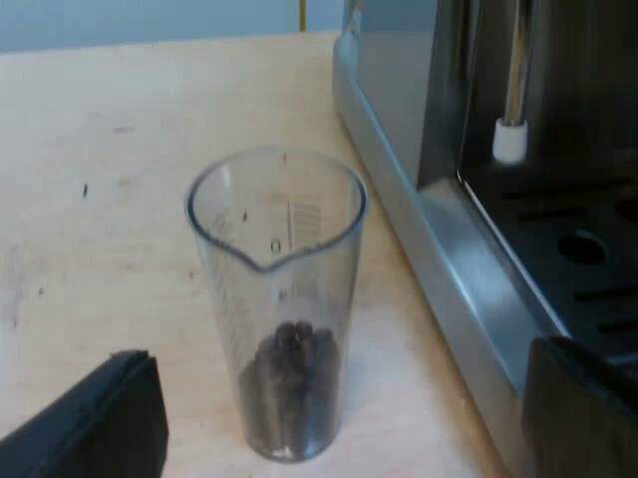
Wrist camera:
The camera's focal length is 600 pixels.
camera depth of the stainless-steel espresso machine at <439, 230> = 25.9 cm
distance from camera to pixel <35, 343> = 27.7 cm
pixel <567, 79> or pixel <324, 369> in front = pixel <324, 369>
